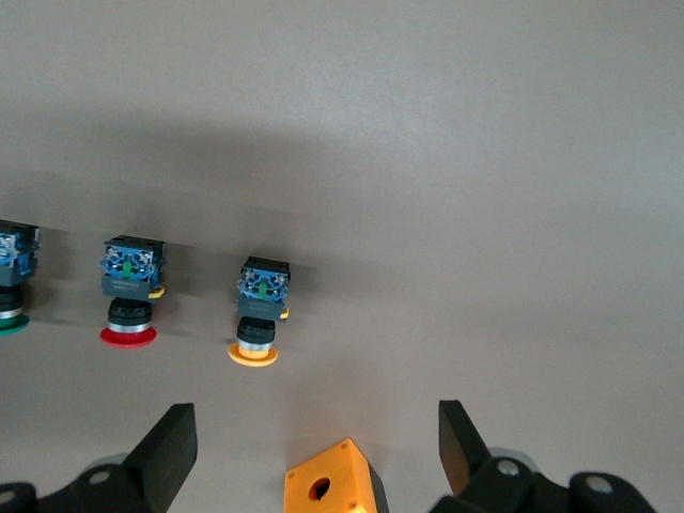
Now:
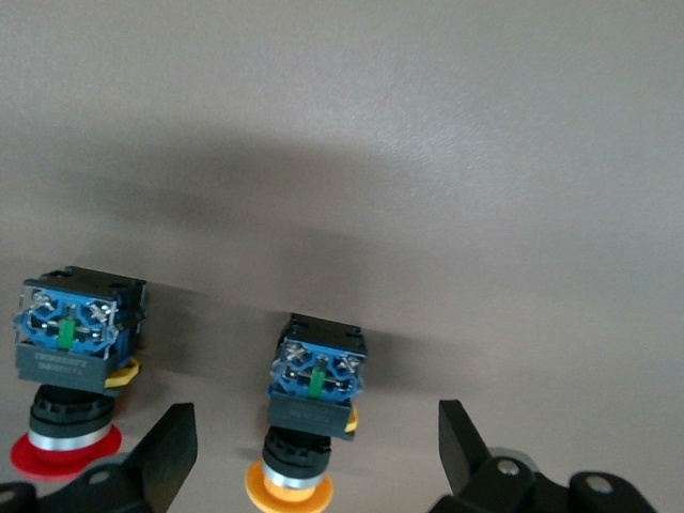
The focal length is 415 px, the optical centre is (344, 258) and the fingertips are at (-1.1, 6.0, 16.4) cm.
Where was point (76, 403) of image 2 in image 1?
[133, 307]
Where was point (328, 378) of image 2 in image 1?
[269, 288]
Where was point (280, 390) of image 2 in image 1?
[243, 296]
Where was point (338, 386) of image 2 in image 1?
[275, 292]
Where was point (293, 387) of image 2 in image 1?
[250, 293]
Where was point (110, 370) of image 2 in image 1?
[150, 289]
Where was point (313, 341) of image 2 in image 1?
[259, 268]
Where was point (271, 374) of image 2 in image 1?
[238, 287]
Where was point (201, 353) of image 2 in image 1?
[199, 282]
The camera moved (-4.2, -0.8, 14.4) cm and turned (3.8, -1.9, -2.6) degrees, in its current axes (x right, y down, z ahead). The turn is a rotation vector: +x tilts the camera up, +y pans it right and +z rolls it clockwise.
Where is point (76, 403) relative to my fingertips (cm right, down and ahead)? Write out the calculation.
Match in image 1: (133, 307)
Lens distortion: small
Corrected for the turn = (133, 307) rotated by (-3.8, 1.9, 2.6) degrees = (146, 325)
Parallax in y = 325 - 403 = -78 px
Pixels from centre = 325 - 258 = 67 px
Depth = (focal length * move down - pixels from centre * move ahead) / parallax = (415 * (-0.8) - 67 * 14.4) / (-78) = (-332 - 964.8) / (-78) = -1296.8 / (-78) = 16.6 cm
Right of the camera = (x - centre x) * depth / focal length = (76 - 344) * 16.6 / 415 = -10.7 cm
Down from the camera = (y - centre y) * depth / focal length = (403 - 258) * 16.6 / 415 = 5.8 cm
Offset = (right, down, depth) - fingertips = (-10.7, 5.8, 16.6) - (-1.1, 6.0, 16.4) = (-9.6, -0.2, 0.2) cm
Between the fingers? no
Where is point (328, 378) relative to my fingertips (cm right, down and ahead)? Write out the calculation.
Match in image 1: (269, 288)
Lens distortion: small
Corrected for the turn = (269, 288) rotated by (-3.8, 1.9, 2.6) degrees = (281, 312)
Parallax in y = 312 - 378 = -66 px
Pixels from centre = 312 - 258 = 54 px
Depth = (focal length * move down - pixels from centre * move ahead) / parallax = (415 * (-0.8) - 54 * 14.4) / (-66) = (-332 - 777.6) / (-66) = -1109.6 / (-66) = 16.8 cm
Right of the camera = (x - centre x) * depth / focal length = (328 - 344) * 16.8 / 415 = -0.6 cm
Down from the camera = (y - centre y) * depth / focal length = (378 - 258) * 16.8 / 415 = 4.9 cm
Offset = (right, down, depth) - fingertips = (-0.6, 4.9, 16.8) - (-1.1, 6.0, 16.4) = (0.5, -1.1, 0.4) cm
Between the fingers? maybe
